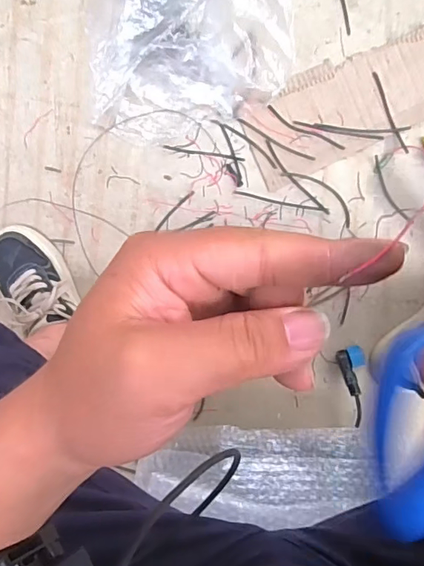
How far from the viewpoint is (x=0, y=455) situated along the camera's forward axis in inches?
6.49

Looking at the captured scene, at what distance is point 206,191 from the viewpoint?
72.2 cm

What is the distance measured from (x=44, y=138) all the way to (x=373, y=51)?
505 mm

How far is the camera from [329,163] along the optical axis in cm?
71.6

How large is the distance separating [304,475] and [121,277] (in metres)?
0.473

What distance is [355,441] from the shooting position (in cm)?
55.5

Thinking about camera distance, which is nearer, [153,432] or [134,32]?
[153,432]

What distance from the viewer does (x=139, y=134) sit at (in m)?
0.715

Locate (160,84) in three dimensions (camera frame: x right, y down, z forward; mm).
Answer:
(-76, -291, 699)

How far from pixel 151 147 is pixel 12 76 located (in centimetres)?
24.0

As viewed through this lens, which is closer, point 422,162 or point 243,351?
point 243,351

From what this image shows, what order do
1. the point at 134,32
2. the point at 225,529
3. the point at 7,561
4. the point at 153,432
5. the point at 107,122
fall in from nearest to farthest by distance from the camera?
the point at 153,432 < the point at 7,561 < the point at 225,529 < the point at 134,32 < the point at 107,122

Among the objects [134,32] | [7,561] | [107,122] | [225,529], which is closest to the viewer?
[7,561]

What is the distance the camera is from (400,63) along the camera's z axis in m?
0.704

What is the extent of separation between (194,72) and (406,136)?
0.321m

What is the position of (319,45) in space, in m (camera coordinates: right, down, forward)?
(0.157, -0.347, 0.709)

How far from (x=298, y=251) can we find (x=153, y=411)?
0.067m

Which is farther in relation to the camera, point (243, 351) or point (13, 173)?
point (13, 173)

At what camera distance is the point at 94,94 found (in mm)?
632

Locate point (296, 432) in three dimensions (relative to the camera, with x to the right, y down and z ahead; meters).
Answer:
(0.101, 0.181, 0.573)

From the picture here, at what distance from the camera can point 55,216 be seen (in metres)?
0.725

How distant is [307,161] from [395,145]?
12.8 centimetres

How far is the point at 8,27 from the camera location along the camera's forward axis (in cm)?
71.1
